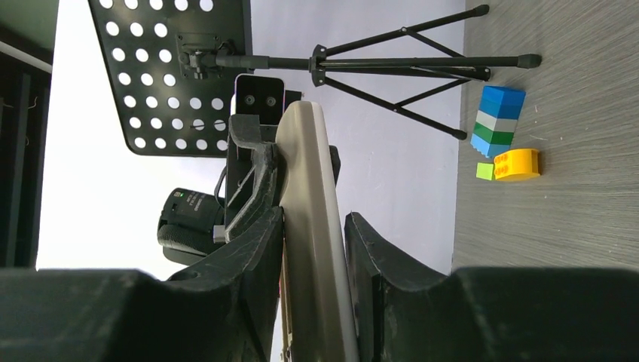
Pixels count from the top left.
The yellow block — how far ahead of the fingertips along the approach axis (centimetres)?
19.9 cm
